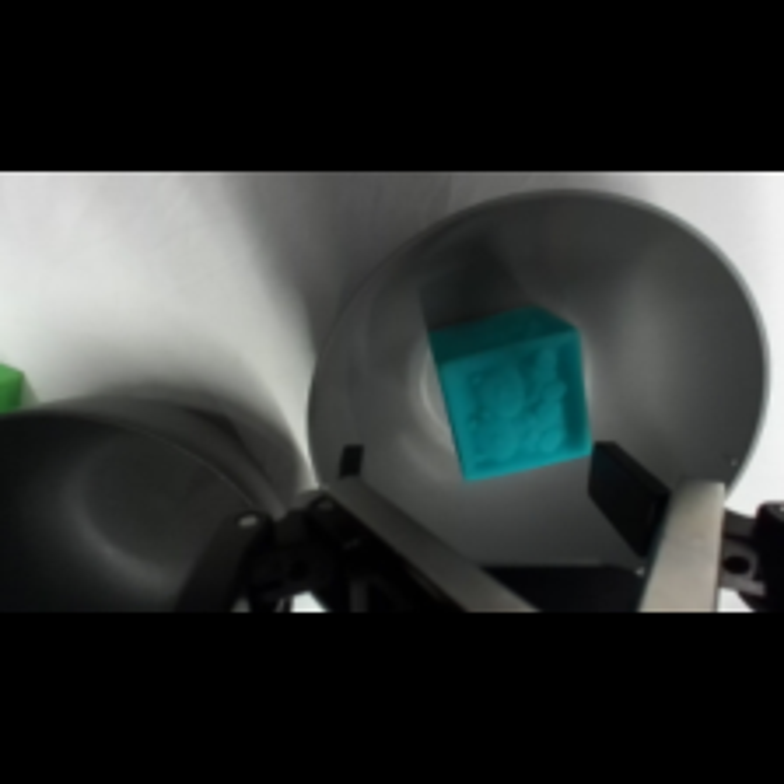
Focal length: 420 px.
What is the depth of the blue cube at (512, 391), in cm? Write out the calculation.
Real span ~ 5.7 cm
Opposite edges: (444, 407), (584, 375)
Span in pixels = sqrt((584 - 444)**2 + (407 - 375)**2) = 144 px
Distance from the camera = focal length * real span / span in pixels = 420 * 5.7 / 144 = 16.6 cm
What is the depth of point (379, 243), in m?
0.198
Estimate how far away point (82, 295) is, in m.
0.208
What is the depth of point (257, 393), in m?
0.225
